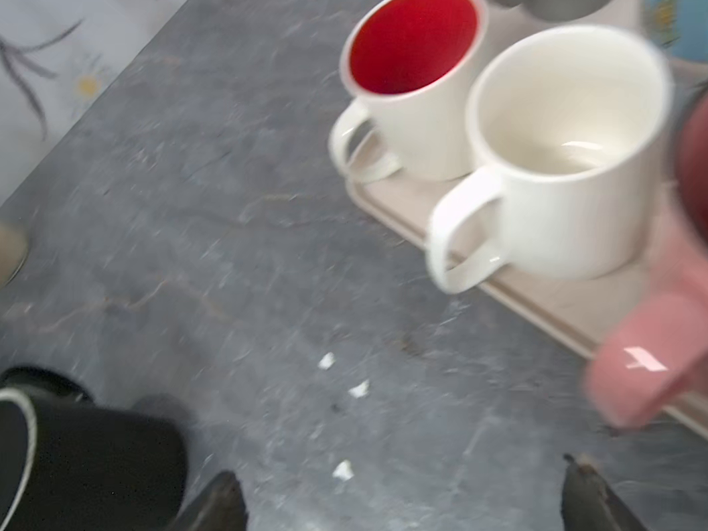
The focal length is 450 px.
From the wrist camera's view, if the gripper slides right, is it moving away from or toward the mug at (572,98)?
toward
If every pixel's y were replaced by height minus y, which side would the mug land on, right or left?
right
